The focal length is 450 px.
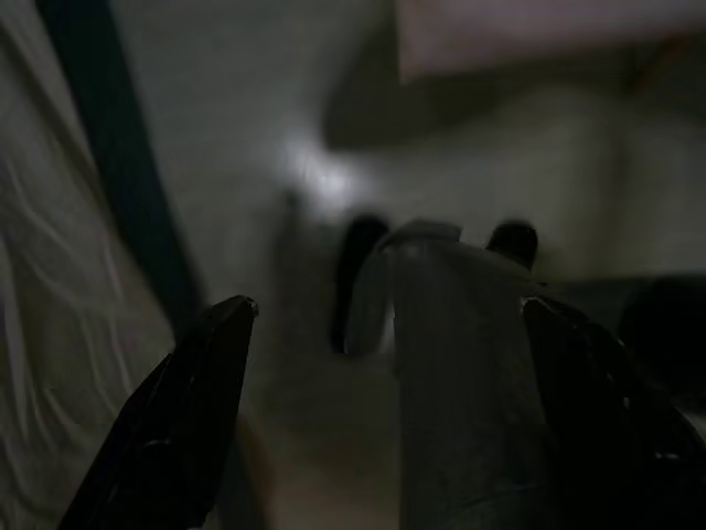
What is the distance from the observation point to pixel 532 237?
0.640 meters

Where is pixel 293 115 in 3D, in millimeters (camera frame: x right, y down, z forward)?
(-83, -199, 605)

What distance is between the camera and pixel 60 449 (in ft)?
0.814

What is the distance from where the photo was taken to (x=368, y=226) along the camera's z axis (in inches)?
24.54

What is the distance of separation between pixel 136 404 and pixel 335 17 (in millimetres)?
632

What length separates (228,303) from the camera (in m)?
0.105

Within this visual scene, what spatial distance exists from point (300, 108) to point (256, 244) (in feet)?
0.631

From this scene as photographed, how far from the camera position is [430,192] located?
624mm

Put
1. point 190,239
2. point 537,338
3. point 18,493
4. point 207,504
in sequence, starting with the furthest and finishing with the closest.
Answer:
point 190,239
point 18,493
point 537,338
point 207,504

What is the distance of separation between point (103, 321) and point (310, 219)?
34.0 cm

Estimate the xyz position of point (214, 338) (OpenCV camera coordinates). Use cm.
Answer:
(-2.7, 1.4, 8.7)

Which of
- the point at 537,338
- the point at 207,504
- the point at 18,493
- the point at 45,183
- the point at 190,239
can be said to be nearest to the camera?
the point at 207,504

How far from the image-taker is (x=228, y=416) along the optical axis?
9.3cm

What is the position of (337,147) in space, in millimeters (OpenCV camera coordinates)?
(-25, -158, 613)

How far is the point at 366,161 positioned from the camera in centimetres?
61.7

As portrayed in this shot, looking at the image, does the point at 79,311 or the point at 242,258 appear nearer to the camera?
the point at 79,311

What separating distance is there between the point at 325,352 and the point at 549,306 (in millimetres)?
575

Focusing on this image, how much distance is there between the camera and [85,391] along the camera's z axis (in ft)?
0.937

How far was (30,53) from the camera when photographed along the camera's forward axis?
30.8 cm

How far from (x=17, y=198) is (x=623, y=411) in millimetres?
323

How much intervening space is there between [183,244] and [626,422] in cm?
60.0

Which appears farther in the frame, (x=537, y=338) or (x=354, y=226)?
(x=354, y=226)

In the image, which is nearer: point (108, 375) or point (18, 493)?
point (18, 493)
